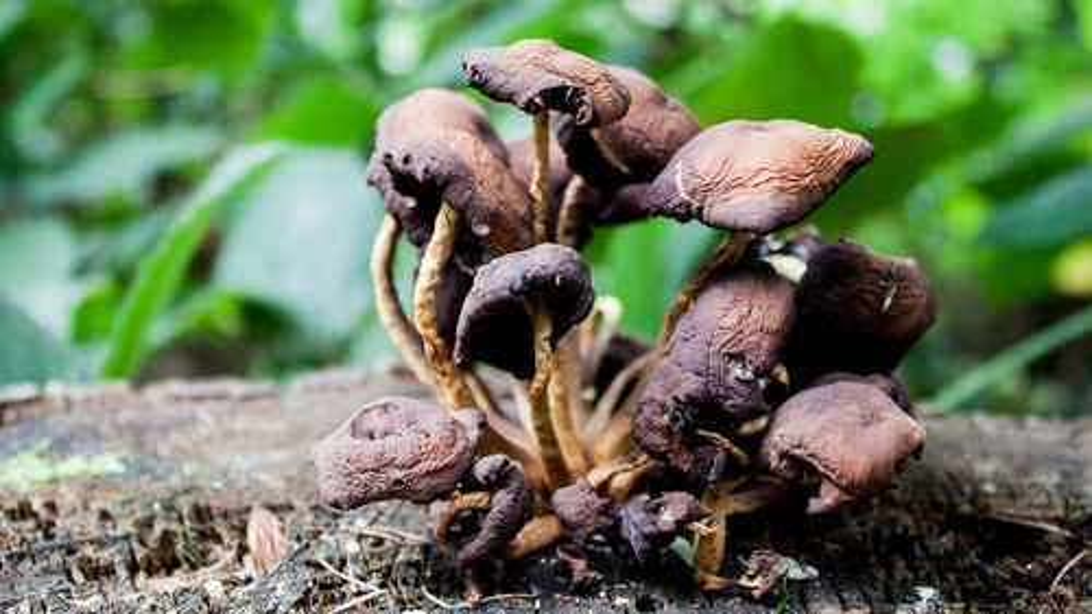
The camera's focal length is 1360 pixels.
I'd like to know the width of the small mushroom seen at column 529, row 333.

2.3 cm

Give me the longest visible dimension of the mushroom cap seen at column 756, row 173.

3.8 cm

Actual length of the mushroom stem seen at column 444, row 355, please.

5.2 cm

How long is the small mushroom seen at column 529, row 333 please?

3.9 cm

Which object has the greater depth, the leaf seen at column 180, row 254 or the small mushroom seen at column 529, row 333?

The leaf

